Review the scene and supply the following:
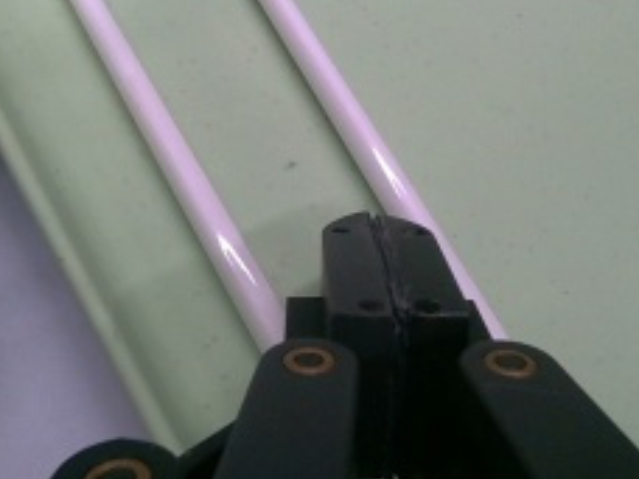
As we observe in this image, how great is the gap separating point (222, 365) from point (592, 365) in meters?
0.07

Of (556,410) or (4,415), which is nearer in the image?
(556,410)

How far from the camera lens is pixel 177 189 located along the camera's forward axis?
0.369 ft

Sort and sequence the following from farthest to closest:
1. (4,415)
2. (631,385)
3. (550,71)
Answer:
(550,71), (631,385), (4,415)

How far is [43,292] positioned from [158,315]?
20 mm

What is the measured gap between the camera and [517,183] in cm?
13.0

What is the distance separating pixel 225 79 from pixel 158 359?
57 millimetres

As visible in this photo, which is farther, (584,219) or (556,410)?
(584,219)

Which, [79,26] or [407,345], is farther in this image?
[79,26]

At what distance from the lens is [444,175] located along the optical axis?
0.13 metres

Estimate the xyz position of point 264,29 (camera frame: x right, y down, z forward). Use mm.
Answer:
(-12, -44, 130)

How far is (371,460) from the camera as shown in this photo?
7.9 cm

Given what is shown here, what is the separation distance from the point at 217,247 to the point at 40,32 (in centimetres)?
5.6

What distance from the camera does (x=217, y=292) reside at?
0.354 feet

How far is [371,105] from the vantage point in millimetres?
129

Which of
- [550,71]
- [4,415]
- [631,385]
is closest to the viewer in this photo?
[4,415]

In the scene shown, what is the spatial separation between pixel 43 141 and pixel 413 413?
0.08m

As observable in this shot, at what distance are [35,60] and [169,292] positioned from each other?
0.05 meters

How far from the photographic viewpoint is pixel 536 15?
0.15 metres

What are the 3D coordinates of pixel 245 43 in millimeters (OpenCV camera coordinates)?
(-15, -41, 127)

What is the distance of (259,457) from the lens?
0.06 metres

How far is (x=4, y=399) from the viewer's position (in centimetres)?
9.6

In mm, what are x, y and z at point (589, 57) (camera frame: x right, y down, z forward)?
(64, -43, 146)
